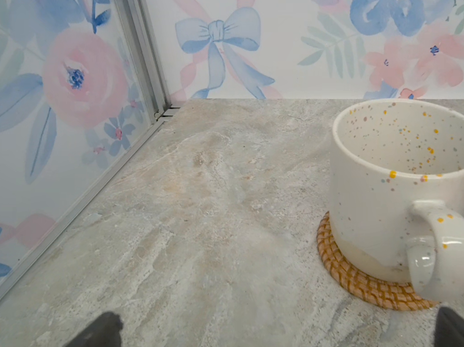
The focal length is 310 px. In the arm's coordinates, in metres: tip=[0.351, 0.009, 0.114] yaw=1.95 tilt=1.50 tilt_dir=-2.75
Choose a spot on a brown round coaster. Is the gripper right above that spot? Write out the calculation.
Brown round coaster: at (392, 295)
Going straight down, the gripper lands: below the picture
Gap right in the picture ≈ 0.072 m
Gap up in the picture ≈ 0.075 m
Picture right, in the arm's axes = (cos(yaw), sin(yaw)) = (cos(1.95), sin(1.95)) = (-0.370, 0.929)
Picture up, in the arm's axes = (-sin(yaw), cos(yaw)) = (-0.929, -0.370)
Move = gap right × picture right + gap up × picture up = 0.072 × (-0.370, 0.929) + 0.075 × (-0.929, -0.370) = (-0.096, 0.039) m
Target = tip + move = (0.351, 0.009) + (-0.096, 0.039) = (0.255, 0.048) m
Length of the move = √((-0.096)² + 0.039²) = 0.104 m
Lined up (within 0.02 m)? 0.104 ≥ 0.02, so no
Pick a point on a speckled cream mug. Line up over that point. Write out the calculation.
Speckled cream mug: at (410, 151)
Going straight down, the gripper lands: below the picture
Gap right in the picture ≈ 0.101 m
Gap up in the picture ≈ 0.144 m
Picture right, in the arm's axes = (cos(yaw), sin(yaw)) = (cos(1.95), sin(1.95)) = (-0.370, 0.929)
Picture up, in the arm's axes = (-sin(yaw), cos(yaw)) = (-0.929, -0.370)
Move = gap right × picture right + gap up × picture up = 0.101 × (-0.370, 0.929) + 0.144 × (-0.929, -0.370) = (-0.171, 0.041) m
Target = tip + move = (0.351, 0.009) + (-0.171, 0.041) = (0.180, 0.050) m
Length of the move = √((-0.171)² + 0.041²) = 0.176 m
Lined up already (within 0.02 m)? 0.176 ≥ 0.02, so no
